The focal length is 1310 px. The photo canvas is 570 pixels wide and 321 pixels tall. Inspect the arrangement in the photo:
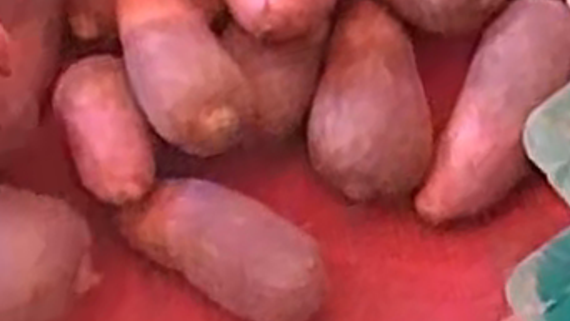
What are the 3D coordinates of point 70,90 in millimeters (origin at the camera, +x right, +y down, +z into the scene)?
(-127, -42, 774)

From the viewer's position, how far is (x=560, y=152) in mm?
529

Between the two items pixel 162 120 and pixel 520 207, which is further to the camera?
pixel 520 207

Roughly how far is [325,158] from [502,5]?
14.7 cm

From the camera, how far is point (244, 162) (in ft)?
2.620

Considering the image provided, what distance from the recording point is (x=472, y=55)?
2.639 ft

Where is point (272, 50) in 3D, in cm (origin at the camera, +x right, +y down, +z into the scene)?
(-0.8, -6.5, 77.7)

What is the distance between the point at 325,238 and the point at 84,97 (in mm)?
169

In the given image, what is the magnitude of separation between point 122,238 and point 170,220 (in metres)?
0.032

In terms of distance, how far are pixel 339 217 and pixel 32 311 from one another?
19.8 cm

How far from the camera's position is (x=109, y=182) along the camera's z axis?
2.386ft

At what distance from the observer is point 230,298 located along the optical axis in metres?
0.746

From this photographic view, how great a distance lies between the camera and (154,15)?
2.447ft

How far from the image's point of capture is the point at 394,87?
767 mm

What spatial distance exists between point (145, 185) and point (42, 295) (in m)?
0.085

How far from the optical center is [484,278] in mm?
786

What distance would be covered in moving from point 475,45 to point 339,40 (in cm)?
8.4

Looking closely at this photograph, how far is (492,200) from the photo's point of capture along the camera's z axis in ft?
2.597

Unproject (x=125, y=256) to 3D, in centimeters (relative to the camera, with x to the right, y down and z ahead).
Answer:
(-9.4, 5.7, 76.8)
